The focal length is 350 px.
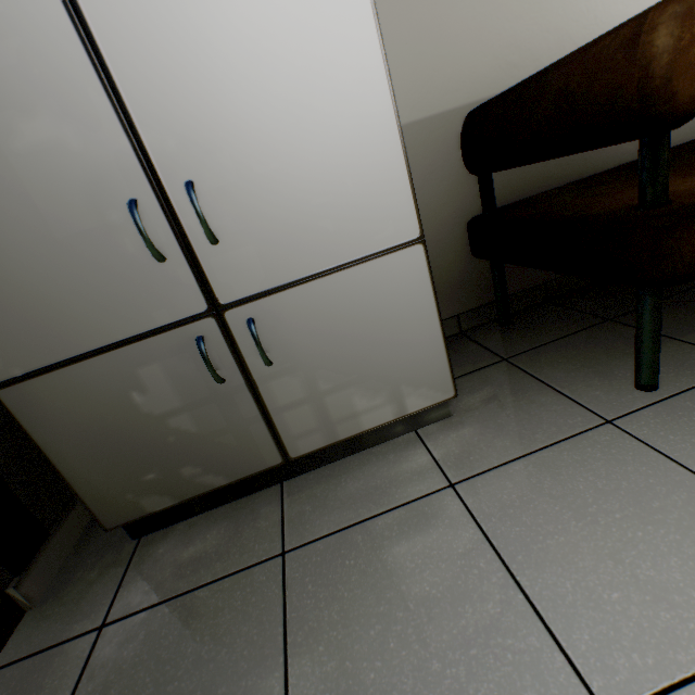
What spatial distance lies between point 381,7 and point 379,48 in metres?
0.80

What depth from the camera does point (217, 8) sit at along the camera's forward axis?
0.72 meters

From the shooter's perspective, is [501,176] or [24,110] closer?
[24,110]

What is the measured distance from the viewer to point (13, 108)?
716 millimetres

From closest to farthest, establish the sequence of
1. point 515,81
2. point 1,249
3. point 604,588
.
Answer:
point 604,588 → point 1,249 → point 515,81

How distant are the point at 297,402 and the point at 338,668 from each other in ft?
2.01

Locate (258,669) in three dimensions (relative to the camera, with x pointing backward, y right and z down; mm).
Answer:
(-715, -182, 662)

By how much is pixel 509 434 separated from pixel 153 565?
3.79 ft

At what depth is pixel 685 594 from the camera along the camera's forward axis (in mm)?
620

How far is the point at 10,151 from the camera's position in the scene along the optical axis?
74cm

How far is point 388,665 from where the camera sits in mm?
657

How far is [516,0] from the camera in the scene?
1396 mm

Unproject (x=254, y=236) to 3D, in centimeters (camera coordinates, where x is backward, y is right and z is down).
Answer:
(-88, -24, -28)

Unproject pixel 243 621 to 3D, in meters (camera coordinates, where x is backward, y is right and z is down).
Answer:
(-0.81, -0.24, 0.64)

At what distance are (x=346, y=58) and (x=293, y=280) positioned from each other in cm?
52

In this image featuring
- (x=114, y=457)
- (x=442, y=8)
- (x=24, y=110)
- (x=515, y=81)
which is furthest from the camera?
(x=515, y=81)

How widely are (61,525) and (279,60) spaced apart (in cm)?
158

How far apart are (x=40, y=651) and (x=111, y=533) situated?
0.36 m

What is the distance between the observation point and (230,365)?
0.98m

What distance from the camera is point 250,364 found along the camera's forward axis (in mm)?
992

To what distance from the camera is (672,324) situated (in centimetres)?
135

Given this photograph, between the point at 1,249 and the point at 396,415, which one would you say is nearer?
the point at 1,249

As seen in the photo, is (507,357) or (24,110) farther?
(507,357)
